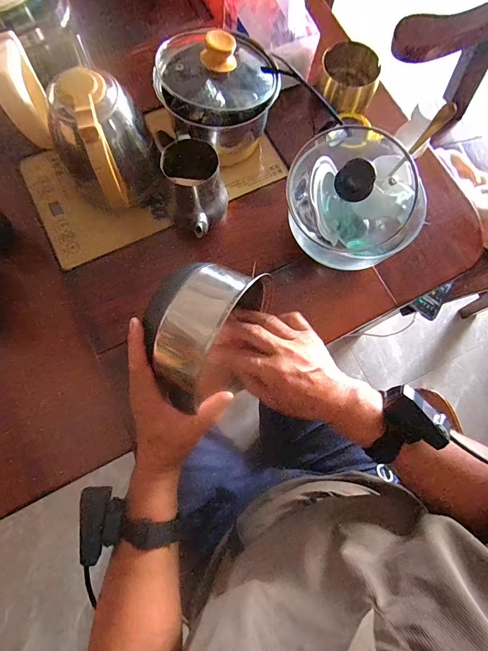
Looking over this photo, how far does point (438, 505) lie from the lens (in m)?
0.37

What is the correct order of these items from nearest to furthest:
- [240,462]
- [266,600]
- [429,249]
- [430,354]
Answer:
[266,600] → [429,249] → [240,462] → [430,354]

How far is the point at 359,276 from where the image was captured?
0.51m

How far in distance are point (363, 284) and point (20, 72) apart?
1.616 ft

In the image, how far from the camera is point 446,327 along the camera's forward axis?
1158 mm

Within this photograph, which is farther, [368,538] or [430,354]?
[430,354]

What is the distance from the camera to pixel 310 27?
49.2cm

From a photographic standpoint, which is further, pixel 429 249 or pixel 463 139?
pixel 463 139

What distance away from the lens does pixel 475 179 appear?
81.1 centimetres

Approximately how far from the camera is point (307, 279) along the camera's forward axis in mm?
539

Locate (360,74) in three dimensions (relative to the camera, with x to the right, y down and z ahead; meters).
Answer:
(0.186, -0.402, 0.557)

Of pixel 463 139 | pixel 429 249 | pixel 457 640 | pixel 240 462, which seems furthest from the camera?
pixel 463 139

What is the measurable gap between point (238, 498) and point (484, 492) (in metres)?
0.34

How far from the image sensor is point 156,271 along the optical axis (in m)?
0.53

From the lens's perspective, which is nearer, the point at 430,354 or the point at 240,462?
the point at 240,462

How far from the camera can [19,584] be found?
919 mm

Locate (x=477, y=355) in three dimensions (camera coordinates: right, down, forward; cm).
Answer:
(76.4, 9.9, 113.6)

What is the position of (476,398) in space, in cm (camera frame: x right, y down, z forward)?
(73.7, 23.1, 110.0)

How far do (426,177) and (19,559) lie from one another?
4.223 feet

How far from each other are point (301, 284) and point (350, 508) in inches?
12.28

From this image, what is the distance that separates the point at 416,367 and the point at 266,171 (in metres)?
0.87

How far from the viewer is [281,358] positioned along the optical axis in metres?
0.38

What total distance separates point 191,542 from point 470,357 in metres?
1.05
